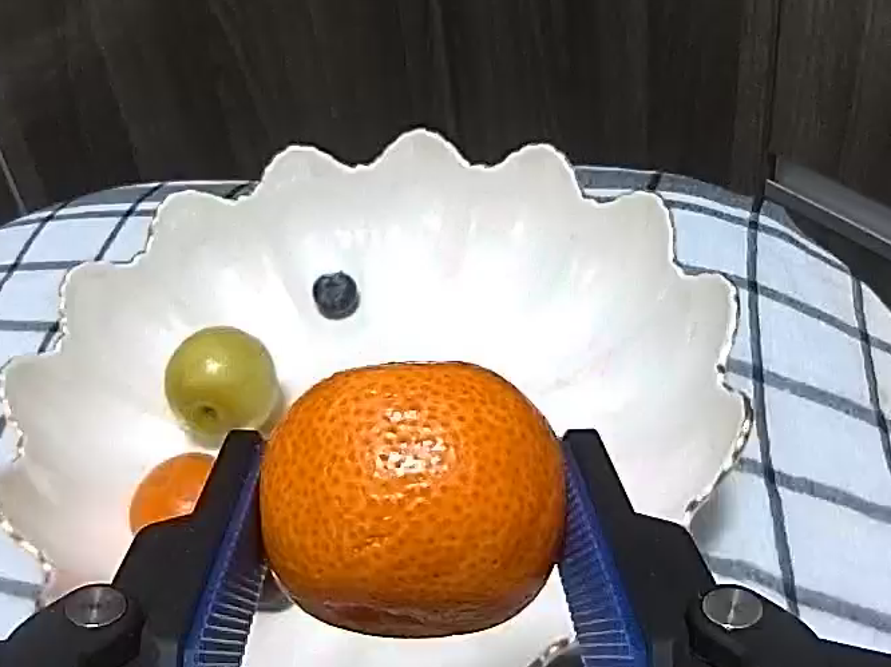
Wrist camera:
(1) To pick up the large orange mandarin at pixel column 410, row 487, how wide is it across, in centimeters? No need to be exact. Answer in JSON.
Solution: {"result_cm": 4}
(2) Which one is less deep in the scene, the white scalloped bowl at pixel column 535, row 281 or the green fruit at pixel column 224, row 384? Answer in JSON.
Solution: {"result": "green fruit"}
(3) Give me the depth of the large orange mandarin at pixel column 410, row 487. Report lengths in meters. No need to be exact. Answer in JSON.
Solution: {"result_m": 0.10}
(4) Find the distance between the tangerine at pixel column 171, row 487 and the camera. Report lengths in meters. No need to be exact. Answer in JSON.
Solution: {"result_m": 0.28}
